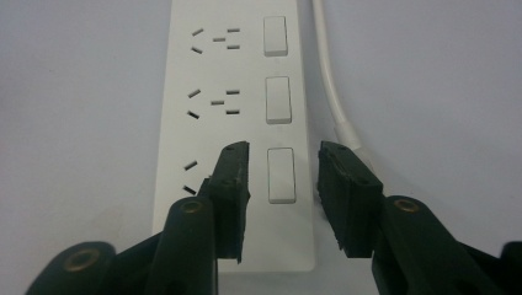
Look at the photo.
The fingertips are 6 cm off the work surface.
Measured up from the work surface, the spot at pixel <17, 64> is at 0 cm.
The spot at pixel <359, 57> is 0 cm above the work surface.
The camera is 17 cm above the work surface.
